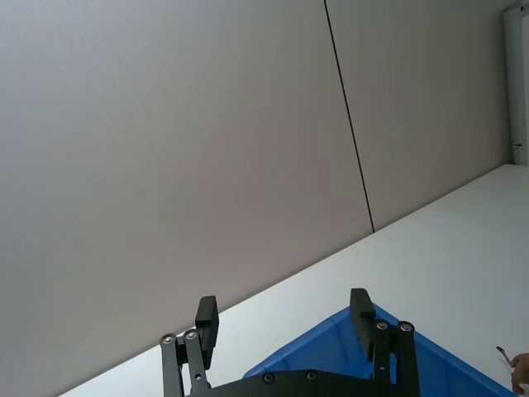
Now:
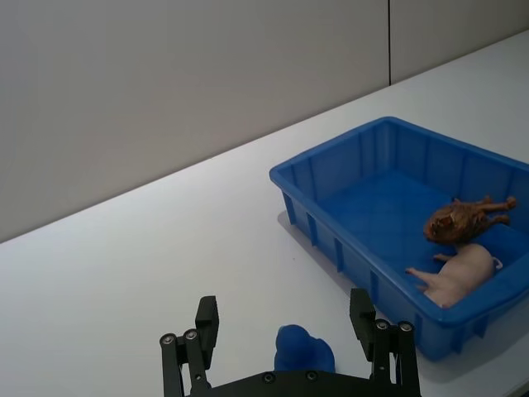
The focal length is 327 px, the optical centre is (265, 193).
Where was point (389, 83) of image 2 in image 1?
[373, 230]
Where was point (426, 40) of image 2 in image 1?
[402, 188]
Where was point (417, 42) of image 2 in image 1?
[393, 191]
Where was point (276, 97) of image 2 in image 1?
[260, 257]
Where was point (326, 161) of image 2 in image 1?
[303, 359]
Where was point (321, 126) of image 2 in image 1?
[306, 286]
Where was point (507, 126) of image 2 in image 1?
[491, 291]
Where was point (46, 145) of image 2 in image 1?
[22, 334]
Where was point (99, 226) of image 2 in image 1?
out of view
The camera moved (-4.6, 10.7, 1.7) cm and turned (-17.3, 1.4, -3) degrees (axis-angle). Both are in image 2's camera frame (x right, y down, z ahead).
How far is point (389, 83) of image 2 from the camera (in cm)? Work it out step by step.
Match in image 1: (373, 230)
Lens distortion: small
Without the rotation = (373, 230) rotated by (17.3, -1.4, 3) degrees = (366, 136)
Parallax in y = 136 - 83 = 53 px
Pixels from centre = 136 - 193 = -57 px
Depth = (focal length * move down - pixels from centre * move ahead) / parallax = (327 * 10.7 - (-57) * 1.7) / 53 = (3498.9 - (-96.9)) / 53 = 3595.8 / 53 = 67.8 cm
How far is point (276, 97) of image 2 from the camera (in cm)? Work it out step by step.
Match in image 1: (260, 257)
Lens distortion: small
Without the rotation = (260, 257) rotated by (17.3, -1.4, 3) degrees = (251, 157)
Parallax in y = 157 - 97 = 60 px
Pixels from centre = 157 - 193 = -36 px
Depth = (focal length * move down - pixels from centre * move ahead) / parallax = (327 * 10.7 - (-36) * 1.7) / 60 = (3498.9 - (-61.2)) / 60 = 3560.1 / 60 = 59.3 cm
